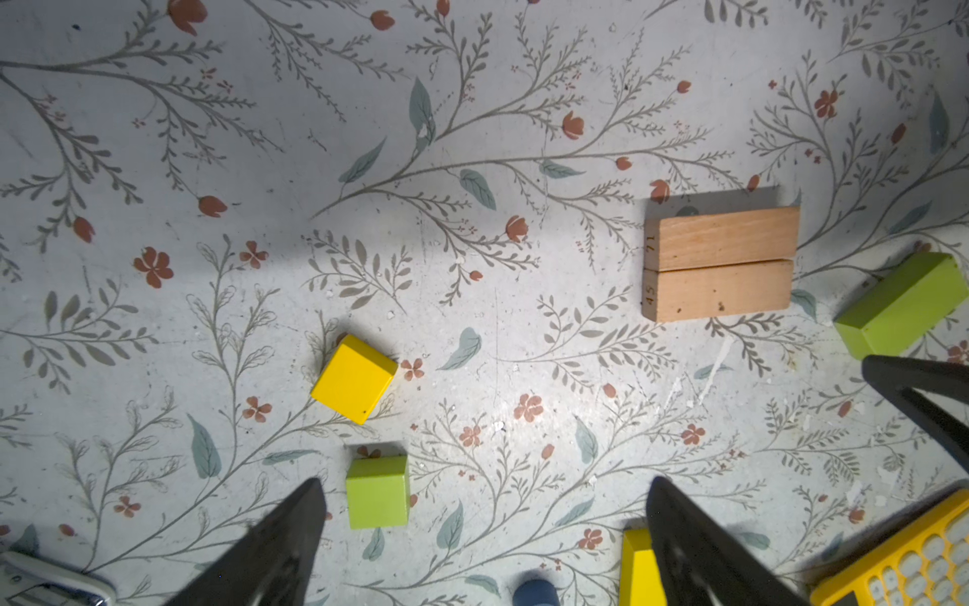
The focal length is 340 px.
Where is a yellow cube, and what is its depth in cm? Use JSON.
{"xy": [358, 373], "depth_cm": 16.6}
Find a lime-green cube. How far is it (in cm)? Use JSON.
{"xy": [378, 483], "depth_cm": 17.8}
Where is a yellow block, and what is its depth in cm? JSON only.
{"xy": [641, 586], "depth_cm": 20.9}
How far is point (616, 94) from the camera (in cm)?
16.7
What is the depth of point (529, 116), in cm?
16.5
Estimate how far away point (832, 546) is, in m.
0.24
